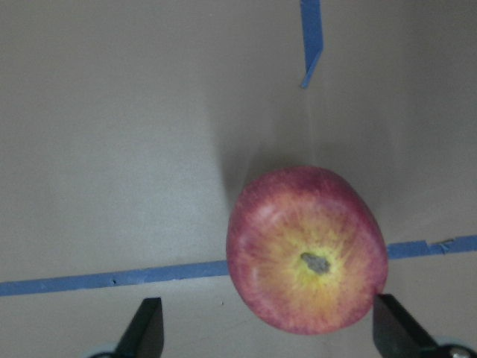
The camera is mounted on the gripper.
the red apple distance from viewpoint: 14.0 cm.
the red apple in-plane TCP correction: 1.6 cm right, 2.8 cm up.
